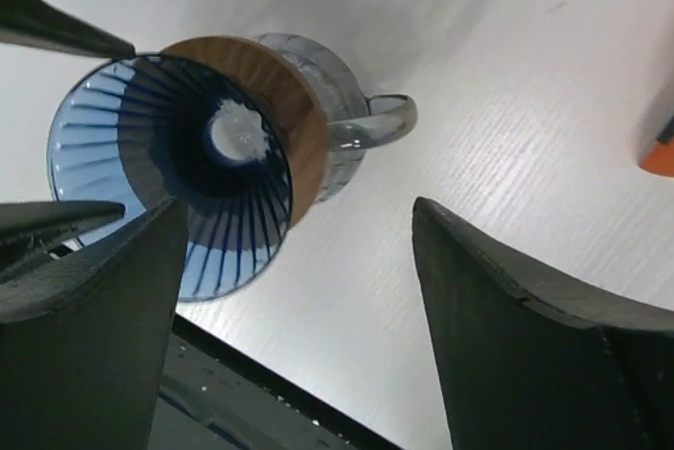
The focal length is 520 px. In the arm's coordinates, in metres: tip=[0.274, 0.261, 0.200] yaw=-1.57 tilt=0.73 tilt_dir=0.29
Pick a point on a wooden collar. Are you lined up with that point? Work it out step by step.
Wooden collar: at (271, 95)
Spot straight below the gripper: (350, 149)
Gap right in the picture ≈ -0.031 m
Gap up in the picture ≈ 0.026 m
Picture right, in the arm's axes = (cos(yaw), sin(yaw)) = (cos(-1.57), sin(-1.57)) = (0.001, -1.000)
Picture up, in the arm's axes = (-sin(yaw), cos(yaw)) = (1.000, 0.001)
Move = gap right × picture right + gap up × picture up = -0.031 × (0.001, -1.000) + 0.026 × (1.000, 0.001) = (0.026, 0.031) m
Target = tip + move = (0.274, 0.261) + (0.026, 0.031) = (0.300, 0.292) m
Distance to move = √(0.026² + 0.031²) = 0.040 m
Lined up (within 0.02 m)? 0.040 ≥ 0.02, so no
